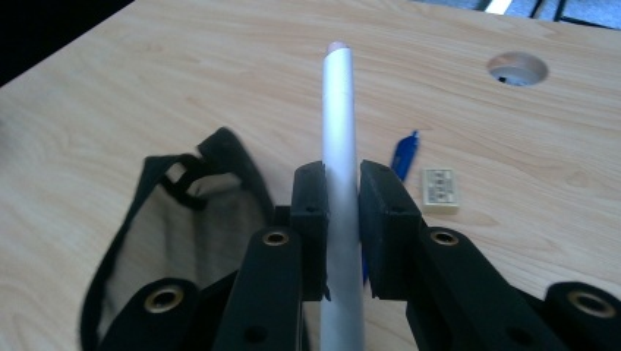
<question>Compared with the pouch, which side edge of the frame is the silver pen at <337, 132> farther from, right or left?</question>
<answer>Left.</answer>
<question>Which of the blue pen at <406, 154> or the pouch leaves more empty space between itself and the top of the image?</question>
<answer>The pouch.</answer>
<question>Within the frame, could more equal-width items be lined up side by side to the right of the pouch than to its left?</question>
<answer>Yes.</answer>
<question>Left or right: which direction should I push the blue pen at <406, 154> to close its gap with the photo's centre line?</question>
<answer>Left.</answer>
